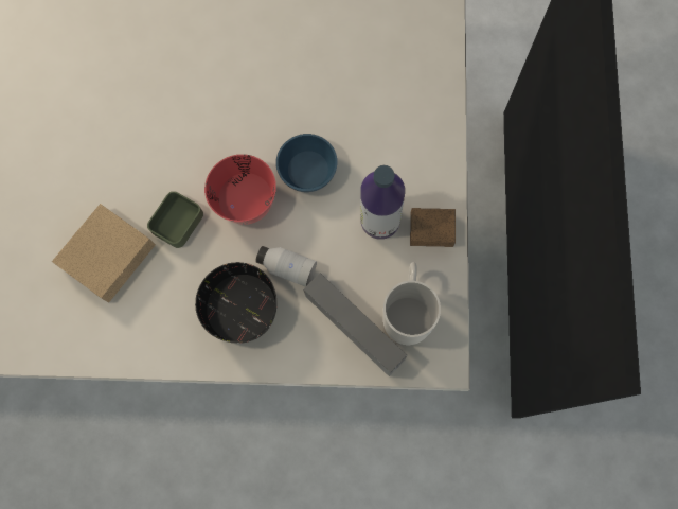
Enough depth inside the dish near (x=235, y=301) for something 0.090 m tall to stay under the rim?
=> nope
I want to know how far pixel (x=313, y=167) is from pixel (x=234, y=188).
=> 0.141 m
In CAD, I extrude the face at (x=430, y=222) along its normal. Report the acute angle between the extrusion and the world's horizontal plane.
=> 90 deg
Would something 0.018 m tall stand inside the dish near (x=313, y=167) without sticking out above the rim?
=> yep
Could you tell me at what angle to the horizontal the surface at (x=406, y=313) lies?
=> 0 deg
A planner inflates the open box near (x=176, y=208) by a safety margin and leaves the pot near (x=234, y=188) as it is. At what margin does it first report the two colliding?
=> 0.022 m
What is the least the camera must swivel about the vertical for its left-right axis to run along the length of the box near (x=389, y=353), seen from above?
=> 44 deg
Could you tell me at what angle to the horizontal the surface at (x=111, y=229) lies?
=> 0 deg
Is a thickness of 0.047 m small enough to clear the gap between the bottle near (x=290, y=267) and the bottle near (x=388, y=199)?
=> yep
